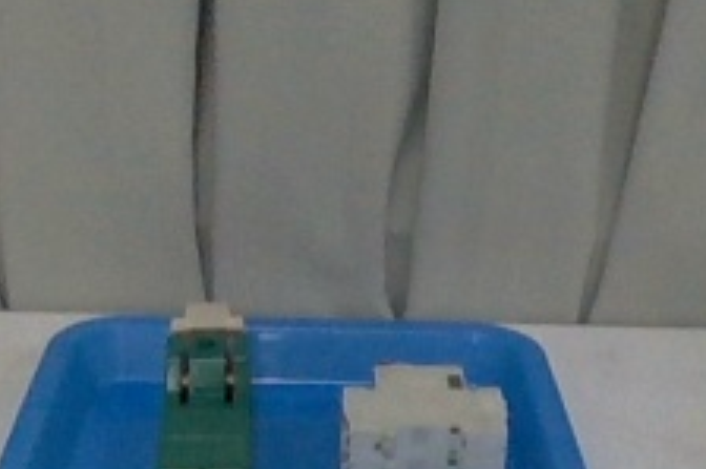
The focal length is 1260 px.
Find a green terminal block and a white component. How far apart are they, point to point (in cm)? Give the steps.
Green terminal block: at (209, 385), depth: about 60.9 cm
White component: at (417, 426), depth: about 57.8 cm
Gap across the image: about 9.9 cm
Depth gap = 60.9 - 57.8 = 3.1 cm
Straight-line distance = sqrt(gap across the image^2 + depth gap^2) = sqrt(9.9^2 + 3.1^2) = 10.4 cm
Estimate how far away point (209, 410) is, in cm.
59.6
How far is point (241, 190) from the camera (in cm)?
69.8
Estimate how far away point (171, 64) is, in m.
0.655
